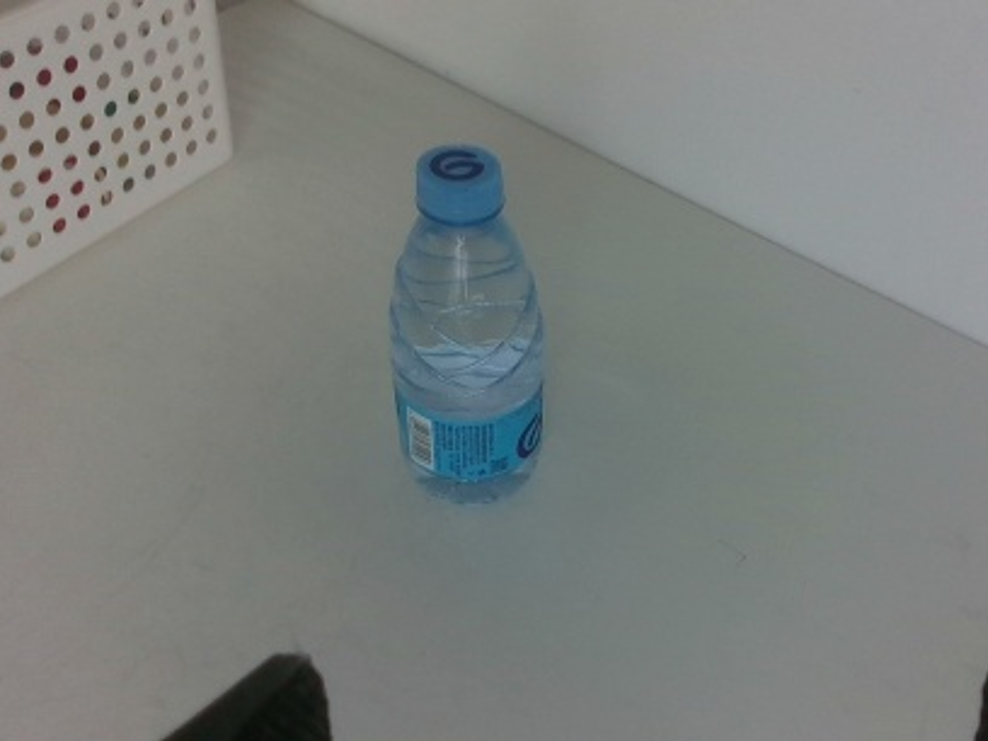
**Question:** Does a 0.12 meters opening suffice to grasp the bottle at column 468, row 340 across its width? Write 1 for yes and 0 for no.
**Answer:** 1

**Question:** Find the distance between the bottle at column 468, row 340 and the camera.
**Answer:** 0.427 meters

